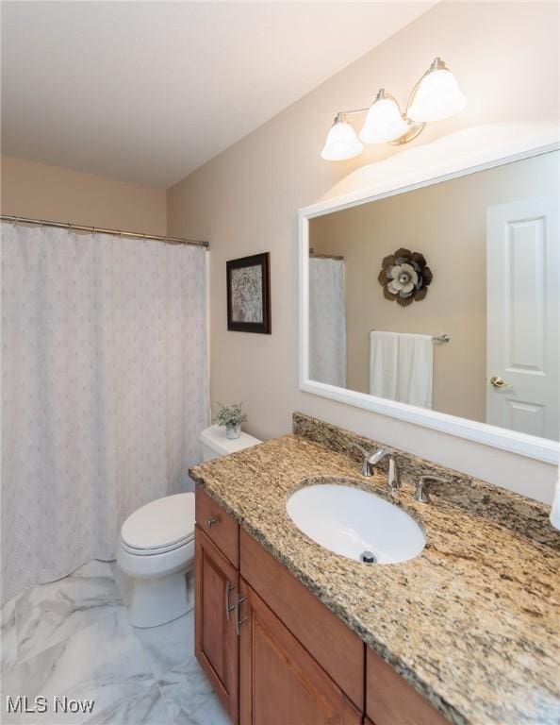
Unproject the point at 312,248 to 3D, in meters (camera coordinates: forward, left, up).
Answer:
(1.49, -0.14, 0.48)

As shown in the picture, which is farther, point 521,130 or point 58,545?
point 58,545

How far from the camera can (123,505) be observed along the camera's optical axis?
205 centimetres

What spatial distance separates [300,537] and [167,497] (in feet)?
3.96

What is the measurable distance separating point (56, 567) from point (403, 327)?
2.11 m

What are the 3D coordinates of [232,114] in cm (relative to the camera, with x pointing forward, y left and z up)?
(164, 22, 116)

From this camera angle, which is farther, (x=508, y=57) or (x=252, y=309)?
(x=252, y=309)

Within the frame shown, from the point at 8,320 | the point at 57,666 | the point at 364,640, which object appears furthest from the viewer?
the point at 8,320

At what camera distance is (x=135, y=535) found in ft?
5.09

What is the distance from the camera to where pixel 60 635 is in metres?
1.51

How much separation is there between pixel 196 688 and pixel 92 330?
66.1 inches

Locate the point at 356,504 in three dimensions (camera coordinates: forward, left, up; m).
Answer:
(1.13, -0.25, -0.46)

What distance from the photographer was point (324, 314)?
1.50m

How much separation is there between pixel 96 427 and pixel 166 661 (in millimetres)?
1148

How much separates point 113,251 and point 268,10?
1.32 m

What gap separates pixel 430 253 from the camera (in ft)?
3.67

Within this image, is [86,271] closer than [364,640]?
No

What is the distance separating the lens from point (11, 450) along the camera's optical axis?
5.64ft

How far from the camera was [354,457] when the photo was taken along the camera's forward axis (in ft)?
4.30

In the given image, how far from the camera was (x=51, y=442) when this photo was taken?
71.6 inches

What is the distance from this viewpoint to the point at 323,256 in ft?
4.80

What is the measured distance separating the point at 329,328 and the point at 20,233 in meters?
1.56

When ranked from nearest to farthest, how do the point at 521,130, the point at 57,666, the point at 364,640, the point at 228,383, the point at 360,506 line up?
the point at 364,640
the point at 521,130
the point at 360,506
the point at 57,666
the point at 228,383
